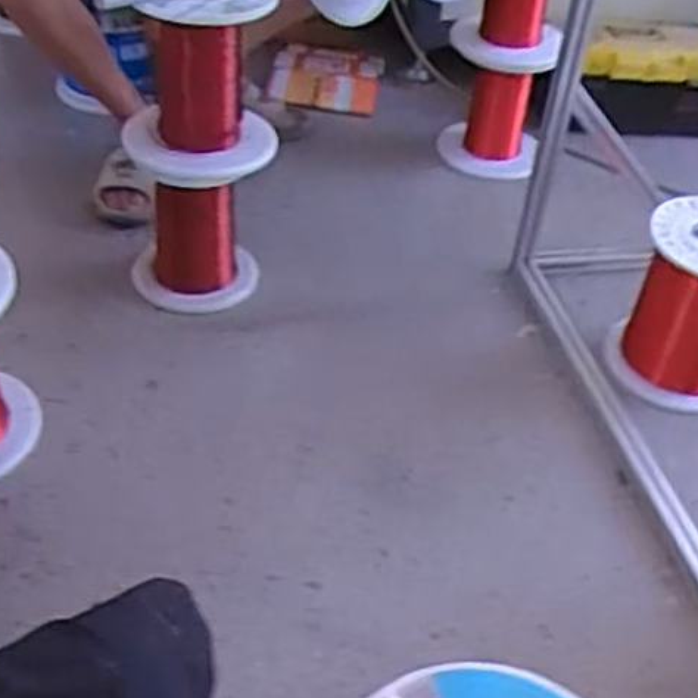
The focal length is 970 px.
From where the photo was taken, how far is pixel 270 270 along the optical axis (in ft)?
5.053

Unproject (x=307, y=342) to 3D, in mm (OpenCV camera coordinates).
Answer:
(-63, -10, 1460)

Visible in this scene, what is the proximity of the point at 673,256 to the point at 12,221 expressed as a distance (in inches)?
41.82

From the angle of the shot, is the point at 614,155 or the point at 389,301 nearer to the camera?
the point at 389,301

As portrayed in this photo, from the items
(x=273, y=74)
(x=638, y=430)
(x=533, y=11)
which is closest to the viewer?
(x=638, y=430)

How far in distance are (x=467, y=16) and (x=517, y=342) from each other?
0.750m

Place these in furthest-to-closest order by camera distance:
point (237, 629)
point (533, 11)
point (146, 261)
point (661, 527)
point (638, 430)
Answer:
point (533, 11) → point (146, 261) → point (638, 430) → point (661, 527) → point (237, 629)

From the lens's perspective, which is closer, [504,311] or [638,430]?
[638,430]

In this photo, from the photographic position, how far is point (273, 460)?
4.018ft

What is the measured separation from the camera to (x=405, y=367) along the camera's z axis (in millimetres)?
1445

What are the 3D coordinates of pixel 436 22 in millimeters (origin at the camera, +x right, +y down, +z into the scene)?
(172, -639, 1885)

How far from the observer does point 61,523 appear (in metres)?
1.139

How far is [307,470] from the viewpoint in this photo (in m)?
1.219

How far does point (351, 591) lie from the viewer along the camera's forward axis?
3.576 ft

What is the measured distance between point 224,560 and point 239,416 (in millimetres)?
238

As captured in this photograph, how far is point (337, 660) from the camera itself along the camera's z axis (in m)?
1.026

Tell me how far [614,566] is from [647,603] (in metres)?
0.058

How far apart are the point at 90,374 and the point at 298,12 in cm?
87.5

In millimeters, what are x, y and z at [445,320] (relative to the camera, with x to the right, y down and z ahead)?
(151, -45, 1513)

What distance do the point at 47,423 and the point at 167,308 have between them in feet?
0.880

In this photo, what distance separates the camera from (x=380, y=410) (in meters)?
1.341

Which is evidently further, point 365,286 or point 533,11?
point 533,11

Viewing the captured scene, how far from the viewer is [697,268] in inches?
49.63
